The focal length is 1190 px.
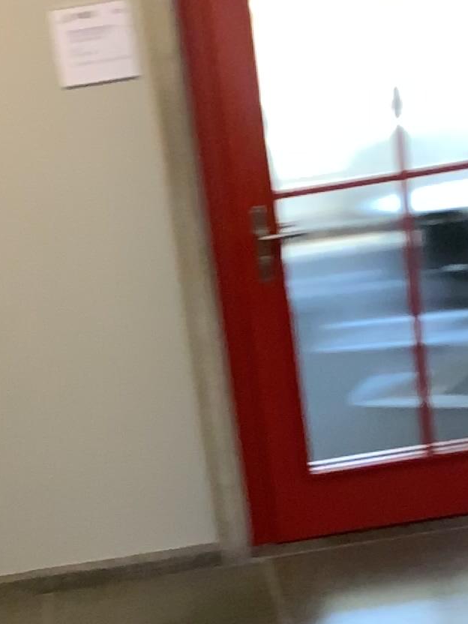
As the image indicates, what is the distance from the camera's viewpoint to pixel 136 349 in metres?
3.53

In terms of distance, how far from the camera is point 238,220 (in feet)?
11.6

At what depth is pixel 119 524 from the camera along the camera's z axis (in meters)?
3.63

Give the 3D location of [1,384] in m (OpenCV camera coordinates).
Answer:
(-0.69, 0.21, 3.50)

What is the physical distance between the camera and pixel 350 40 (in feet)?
11.3

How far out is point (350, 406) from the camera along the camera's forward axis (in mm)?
3683

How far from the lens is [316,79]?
347 centimetres

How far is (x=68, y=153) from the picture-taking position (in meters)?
3.40

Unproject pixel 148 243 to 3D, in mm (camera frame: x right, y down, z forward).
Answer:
(-252, -199, 3473)

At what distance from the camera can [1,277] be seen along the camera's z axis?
3.45 metres

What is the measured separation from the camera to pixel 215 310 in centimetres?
356
